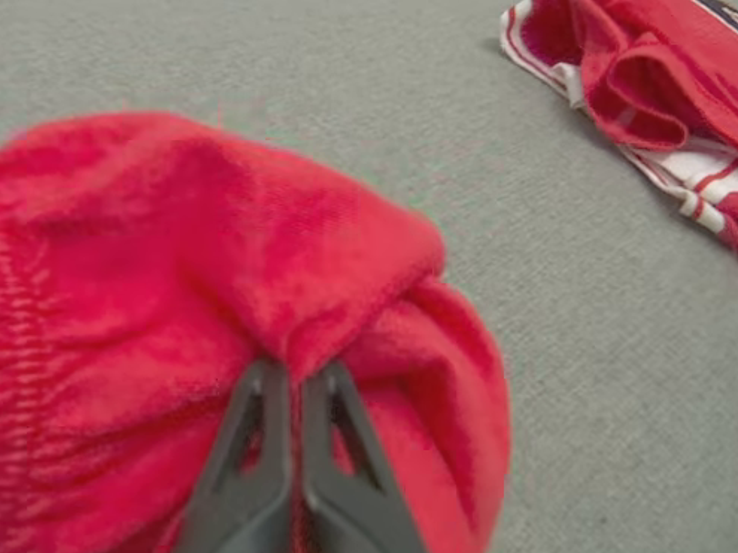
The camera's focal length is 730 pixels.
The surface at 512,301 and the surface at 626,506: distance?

Roughly 76 mm in a straight line.

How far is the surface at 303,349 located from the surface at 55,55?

242 mm or so.

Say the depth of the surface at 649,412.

Approximately 244 mm.

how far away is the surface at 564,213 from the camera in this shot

Around 303 mm.

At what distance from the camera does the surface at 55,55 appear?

I'd say 290 mm.

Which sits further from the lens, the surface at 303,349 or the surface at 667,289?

The surface at 667,289.

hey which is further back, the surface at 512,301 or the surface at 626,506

The surface at 512,301.

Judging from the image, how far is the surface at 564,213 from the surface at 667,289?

About 49 mm, straight-line.

